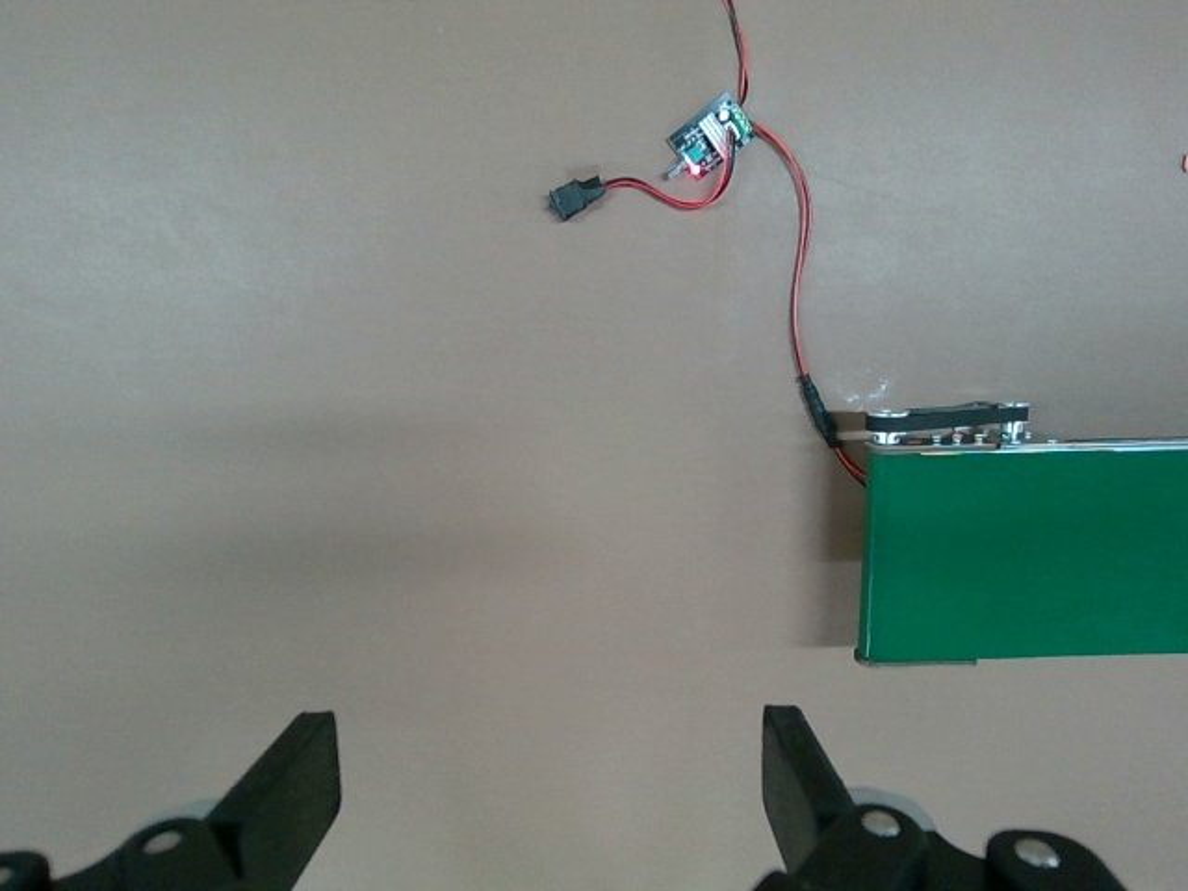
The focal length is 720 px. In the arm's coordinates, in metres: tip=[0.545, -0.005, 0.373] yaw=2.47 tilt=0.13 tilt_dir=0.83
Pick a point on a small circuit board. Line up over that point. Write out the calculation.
Small circuit board: pixel (698, 143)
Going straight down, the gripper lands at: (590, 427)
Gap right in the picture ≈ 0.079 m
Gap up in the picture ≈ 0.196 m
Picture right, in the arm's axes = (cos(yaw), sin(yaw)) = (cos(2.47), sin(2.47)) = (-0.783, 0.622)
Picture up, in the arm's axes = (-sin(yaw), cos(yaw)) = (-0.622, -0.783)
Move = gap right × picture right + gap up × picture up = 0.079 × (-0.783, 0.622) + 0.196 × (-0.622, -0.783) = (-0.184, -0.104) m
Goal = tip + move = (0.545, -0.005) + (-0.184, -0.104) = (0.361, -0.109) m
Distance to move = √((-0.184)² + (-0.104)²) = 0.211 m
Lined up to begin with (within 0.02 m)? 0.211 ≥ 0.02, so no
